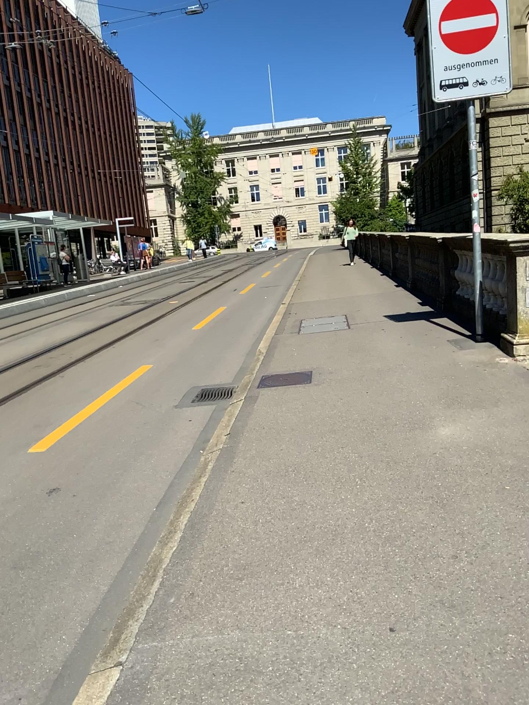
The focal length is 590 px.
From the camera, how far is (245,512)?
9.92 feet

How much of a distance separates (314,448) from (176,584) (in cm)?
149

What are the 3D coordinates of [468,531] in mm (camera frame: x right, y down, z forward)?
(883, 789, 2557)

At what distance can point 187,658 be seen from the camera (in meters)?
2.01

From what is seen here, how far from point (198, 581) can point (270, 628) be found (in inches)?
18.6

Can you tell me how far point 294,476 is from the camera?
3.37 m

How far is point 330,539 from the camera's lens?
8.65 feet

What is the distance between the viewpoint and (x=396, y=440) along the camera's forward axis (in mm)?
3693

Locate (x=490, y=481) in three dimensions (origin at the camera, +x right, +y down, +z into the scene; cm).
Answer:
(115, 67, 300)

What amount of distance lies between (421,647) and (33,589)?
1.77 metres

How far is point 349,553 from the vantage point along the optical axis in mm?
2504

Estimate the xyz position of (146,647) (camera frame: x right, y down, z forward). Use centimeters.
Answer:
(-43, 106, 210)

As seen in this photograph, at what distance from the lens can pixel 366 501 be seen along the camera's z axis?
2.94 metres

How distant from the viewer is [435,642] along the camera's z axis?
1.93 m

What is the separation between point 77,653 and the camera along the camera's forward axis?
7.19 feet
